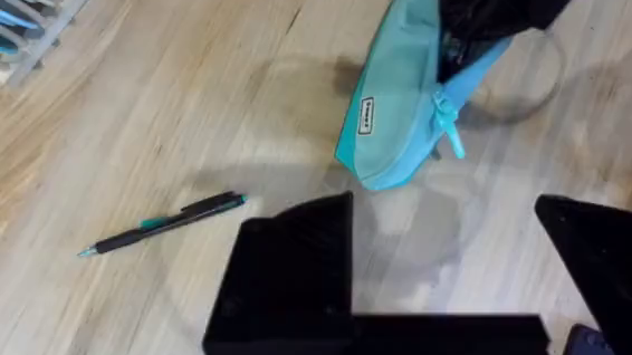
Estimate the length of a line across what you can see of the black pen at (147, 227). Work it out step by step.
Physical size ≈ 14.3 cm
Edge pixels: (82, 251), (242, 195)
Apparent size = √((242 - 82)² + (251 - 195)²) = 170 px
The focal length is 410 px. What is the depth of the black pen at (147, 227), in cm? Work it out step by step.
Distance from the camera = focal length × physical size / apparent size = 410 × 14.3 / 170 = 34.5 cm
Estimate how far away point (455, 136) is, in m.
0.334
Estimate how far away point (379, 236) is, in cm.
39.0
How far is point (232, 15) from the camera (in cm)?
39.0
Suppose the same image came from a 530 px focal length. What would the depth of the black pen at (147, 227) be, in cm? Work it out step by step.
Distance from the camera = focal length × physical size / apparent size = 530 × 14.3 / 170 = 44.6 cm
